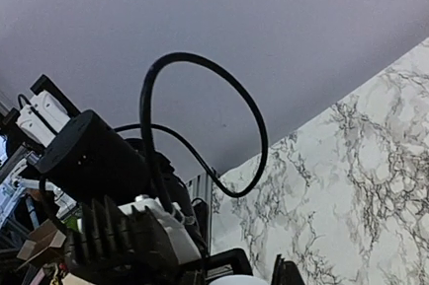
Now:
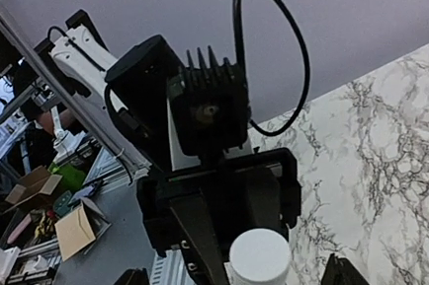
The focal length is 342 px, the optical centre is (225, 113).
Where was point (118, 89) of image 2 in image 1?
moved
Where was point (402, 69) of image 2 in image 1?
[385, 82]
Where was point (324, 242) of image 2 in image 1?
[323, 275]
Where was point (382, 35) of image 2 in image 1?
[360, 51]
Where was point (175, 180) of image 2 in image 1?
moved
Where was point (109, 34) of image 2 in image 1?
[87, 88]
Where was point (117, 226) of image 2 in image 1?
hidden
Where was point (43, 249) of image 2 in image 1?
out of view
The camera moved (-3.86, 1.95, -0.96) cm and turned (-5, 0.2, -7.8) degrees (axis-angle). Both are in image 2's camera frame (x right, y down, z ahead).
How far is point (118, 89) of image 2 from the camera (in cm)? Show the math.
Match in image 1: it moved, so can't triangulate
Depth ≈ 24.1 cm
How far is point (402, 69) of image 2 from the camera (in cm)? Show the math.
Match in image 1: (385, 82)
Lens distortion: too large to triangulate
Depth ≈ 65.0 cm
